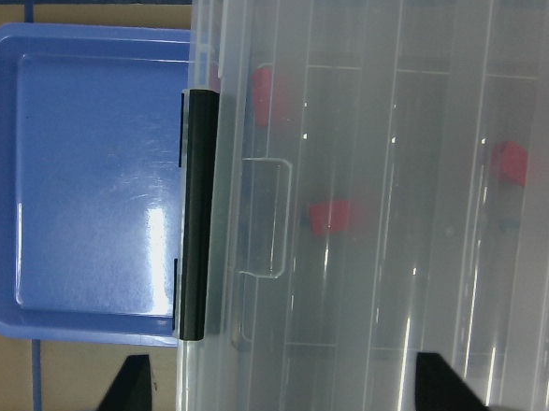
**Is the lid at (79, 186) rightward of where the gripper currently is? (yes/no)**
No.

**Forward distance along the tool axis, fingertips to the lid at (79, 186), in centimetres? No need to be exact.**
Approx. 32cm.

